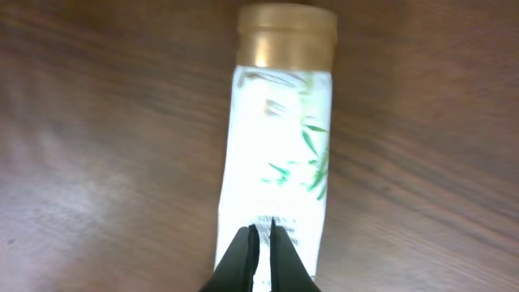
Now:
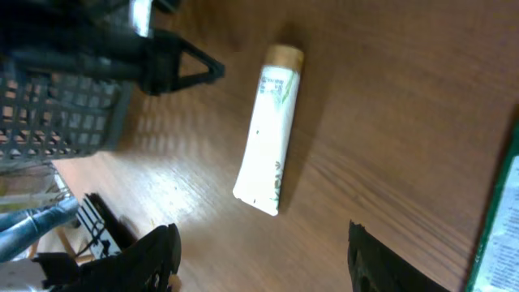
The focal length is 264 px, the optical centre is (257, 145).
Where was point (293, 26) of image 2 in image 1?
out of view
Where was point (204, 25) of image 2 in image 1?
out of view
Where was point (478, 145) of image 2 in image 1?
out of view
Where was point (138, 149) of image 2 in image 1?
out of view
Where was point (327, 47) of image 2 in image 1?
out of view
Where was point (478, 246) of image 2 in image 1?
out of view
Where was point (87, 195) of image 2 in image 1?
out of view
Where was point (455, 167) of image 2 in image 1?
out of view
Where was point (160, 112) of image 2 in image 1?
out of view
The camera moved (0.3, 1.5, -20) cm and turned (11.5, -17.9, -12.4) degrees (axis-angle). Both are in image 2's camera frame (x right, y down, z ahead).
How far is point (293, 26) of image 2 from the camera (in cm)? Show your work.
Same point in image 1: out of view, so can't triangulate
Depth ≈ 36.4 cm
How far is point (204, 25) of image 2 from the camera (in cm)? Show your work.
Same point in image 1: out of view, so can't triangulate
Depth ≈ 45.1 cm
